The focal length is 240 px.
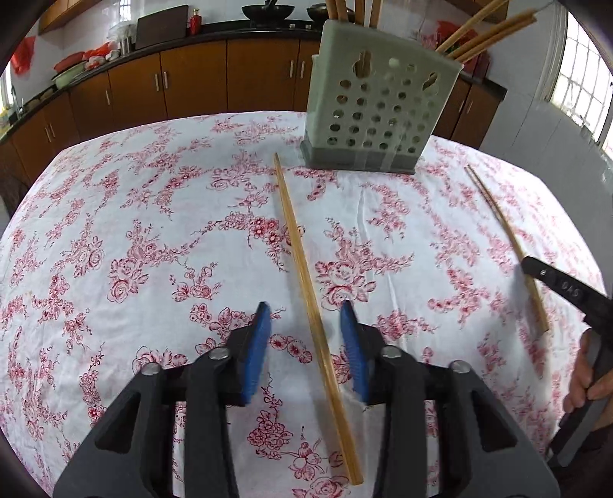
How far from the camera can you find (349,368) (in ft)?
0.37

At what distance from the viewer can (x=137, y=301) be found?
0.12 meters

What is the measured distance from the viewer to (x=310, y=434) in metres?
0.09

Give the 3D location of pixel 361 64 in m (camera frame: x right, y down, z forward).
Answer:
(0.042, -0.141, 0.137)

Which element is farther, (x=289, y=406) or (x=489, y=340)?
(x=489, y=340)

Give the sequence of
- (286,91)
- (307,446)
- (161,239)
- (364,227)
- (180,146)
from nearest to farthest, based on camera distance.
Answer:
(307,446)
(161,239)
(364,227)
(180,146)
(286,91)

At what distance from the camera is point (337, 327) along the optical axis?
0.418 ft

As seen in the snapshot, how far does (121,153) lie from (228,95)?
1.12 metres

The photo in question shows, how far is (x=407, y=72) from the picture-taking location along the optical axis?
14.2cm

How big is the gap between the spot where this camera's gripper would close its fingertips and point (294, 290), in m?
0.01

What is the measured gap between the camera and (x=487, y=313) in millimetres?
140

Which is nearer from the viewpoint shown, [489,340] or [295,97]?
[489,340]

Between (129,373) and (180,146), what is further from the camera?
(180,146)

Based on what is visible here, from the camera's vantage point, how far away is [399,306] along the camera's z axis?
0.454 ft

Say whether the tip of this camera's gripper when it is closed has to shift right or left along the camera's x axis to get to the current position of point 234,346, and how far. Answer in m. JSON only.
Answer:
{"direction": "left", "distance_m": 0.027}

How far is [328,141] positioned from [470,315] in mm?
189

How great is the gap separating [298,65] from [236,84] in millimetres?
346

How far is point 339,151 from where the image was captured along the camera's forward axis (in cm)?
20.9

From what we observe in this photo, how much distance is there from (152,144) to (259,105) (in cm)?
114.2

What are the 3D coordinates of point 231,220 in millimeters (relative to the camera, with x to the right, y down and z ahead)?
(-55, -21, 167)

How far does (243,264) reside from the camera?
0.476 feet

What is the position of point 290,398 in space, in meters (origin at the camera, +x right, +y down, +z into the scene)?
(-0.008, 0.074, 0.101)

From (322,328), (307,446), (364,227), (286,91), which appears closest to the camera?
(307,446)

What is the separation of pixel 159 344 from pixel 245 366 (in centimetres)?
7.2

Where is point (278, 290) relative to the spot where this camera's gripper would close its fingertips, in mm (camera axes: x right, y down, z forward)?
(-16, -10, 7)

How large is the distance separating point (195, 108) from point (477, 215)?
1.41 m

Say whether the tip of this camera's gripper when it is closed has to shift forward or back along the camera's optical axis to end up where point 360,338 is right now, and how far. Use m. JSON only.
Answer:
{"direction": "back", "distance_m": 0.043}
